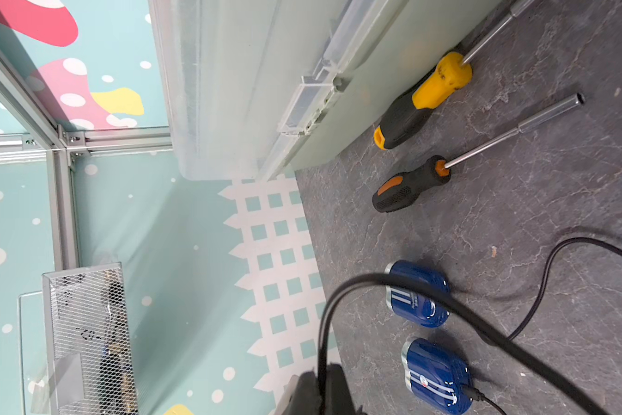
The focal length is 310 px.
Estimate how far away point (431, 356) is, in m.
0.297
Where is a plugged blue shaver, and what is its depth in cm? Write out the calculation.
Location: (435, 371)
Opposite edges: (424, 400), (449, 352)
Size in the image = √((449 − 424)² + (400 − 352)²) = 54 px
Actual size ≈ 5.4 cm
Depth = focal length × actual size ÷ size in the image = 310 × 5.4 ÷ 54 = 31.0 cm
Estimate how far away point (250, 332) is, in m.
0.610
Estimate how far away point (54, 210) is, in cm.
52.8
